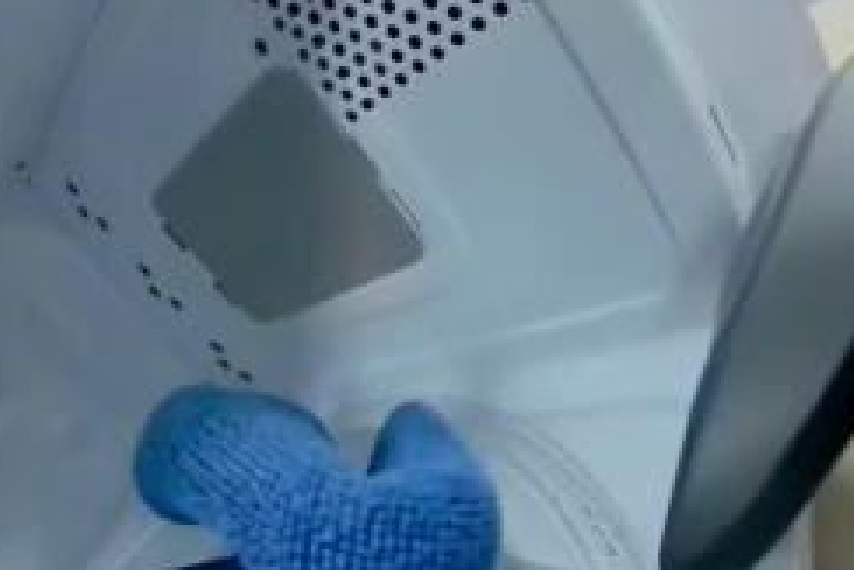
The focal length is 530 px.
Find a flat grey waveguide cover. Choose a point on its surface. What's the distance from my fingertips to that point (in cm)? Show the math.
Where the fingertips would meet: at (404, 534), depth ~ 11.0 cm
Flat grey waveguide cover: at (285, 194), depth ~ 16.7 cm
Forward = object depth - fingertip depth = 16.7 - 11.0 = 5.7 cm
Right of the fingertips ~ -3.5 cm
Down from the fingertips ~ -8.5 cm
Distance = sqrt(forward**2 + right**2 + down**2) = sqrt(5.7**2 + (-3.5)**2 + (-8.5)**2) = 10.8 cm
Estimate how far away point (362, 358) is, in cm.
20.2
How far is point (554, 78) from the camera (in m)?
0.107
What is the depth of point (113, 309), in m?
0.267
